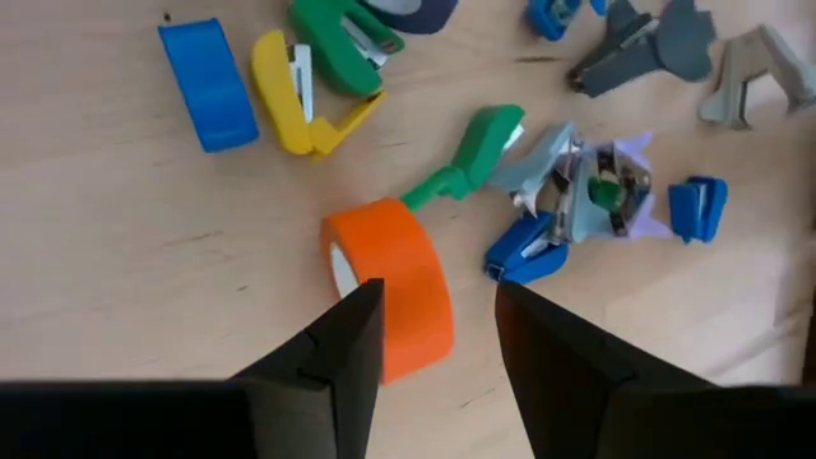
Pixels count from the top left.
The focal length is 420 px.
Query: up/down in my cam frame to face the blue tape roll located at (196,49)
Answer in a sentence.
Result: The gripper, to aim squarely at the blue tape roll located at (196,49), must move in the image up.
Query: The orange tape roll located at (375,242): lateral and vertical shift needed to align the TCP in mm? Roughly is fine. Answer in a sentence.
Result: Aligning the claw with the orange tape roll located at (375,242) in the gripper's frame takes 20 mm to the left and 8 mm up.
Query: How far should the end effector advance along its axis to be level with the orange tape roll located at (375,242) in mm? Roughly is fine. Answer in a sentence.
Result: The forward offset of the orange tape roll located at (375,242) from the gripper's fingertips along the approach axis is 21 mm.
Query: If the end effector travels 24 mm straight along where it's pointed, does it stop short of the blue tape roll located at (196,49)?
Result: yep
